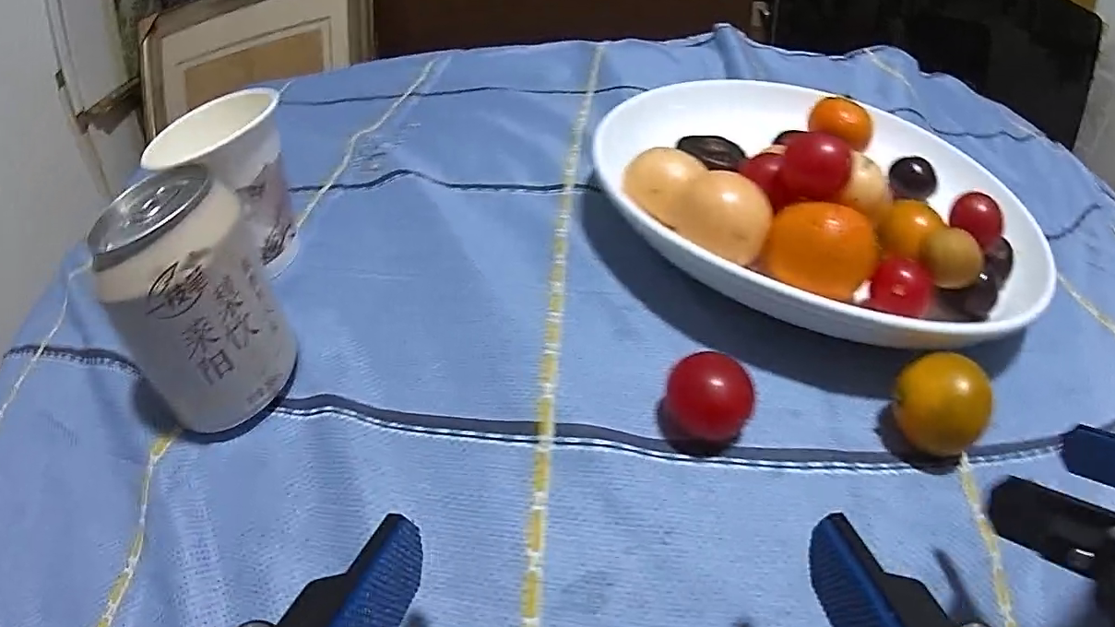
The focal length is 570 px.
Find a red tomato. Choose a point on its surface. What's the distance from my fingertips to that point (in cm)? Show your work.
Where the fingertips would meet: at (612, 522), depth: about 13.1 cm
Red tomato: at (708, 395), depth: about 17.5 cm
Forward = object depth - fingertip depth = 17.5 - 13.1 = 4.4 cm
Right of the fingertips: about 3.0 cm
Down from the fingertips: about -2.9 cm
Total distance = sqrt(forward^2 + right^2 + down^2) = sqrt(4.4^2 + 3.0^2 + (-2.9)^2) = 6.1 cm
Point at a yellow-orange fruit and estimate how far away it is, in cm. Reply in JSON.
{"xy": [942, 404], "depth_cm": 17.0}
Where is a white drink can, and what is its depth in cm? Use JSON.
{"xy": [195, 307], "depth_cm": 14.5}
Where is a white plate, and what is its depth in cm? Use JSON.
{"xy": [633, 132], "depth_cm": 29.4}
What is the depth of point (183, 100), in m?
0.934
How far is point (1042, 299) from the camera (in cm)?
20.1
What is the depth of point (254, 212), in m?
0.214
